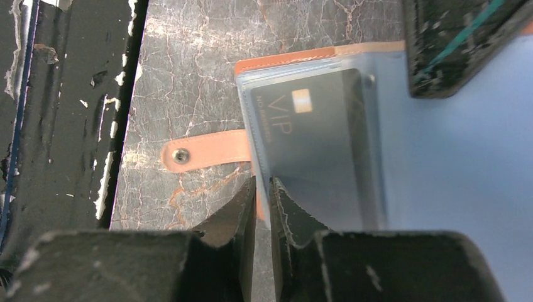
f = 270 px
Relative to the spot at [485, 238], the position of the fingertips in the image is higher.
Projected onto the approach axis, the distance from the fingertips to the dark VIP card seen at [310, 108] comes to 3 centimetres.
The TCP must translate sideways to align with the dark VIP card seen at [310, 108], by 3 centimetres to the right.
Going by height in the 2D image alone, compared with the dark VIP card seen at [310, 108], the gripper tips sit lower.
